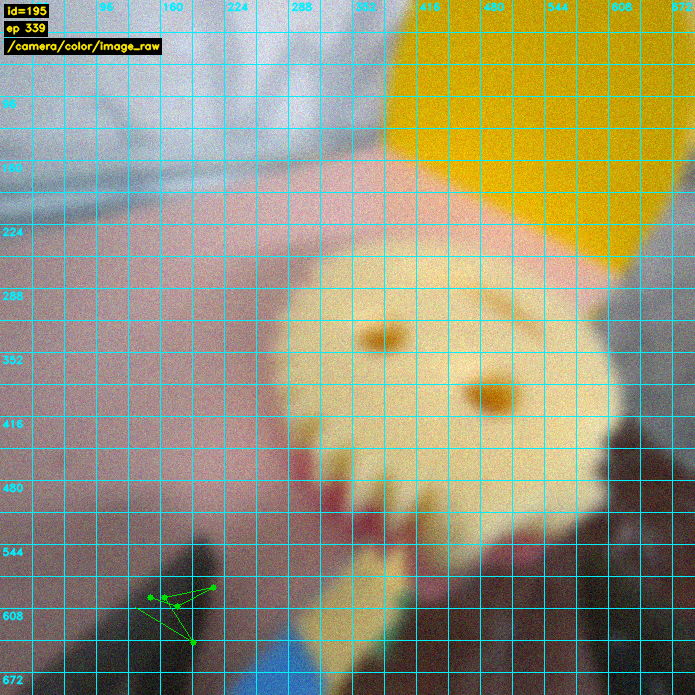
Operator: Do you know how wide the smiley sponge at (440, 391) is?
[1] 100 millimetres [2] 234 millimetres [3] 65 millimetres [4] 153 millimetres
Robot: 1
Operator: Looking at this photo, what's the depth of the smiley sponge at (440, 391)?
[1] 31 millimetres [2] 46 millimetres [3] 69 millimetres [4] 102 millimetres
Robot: 4
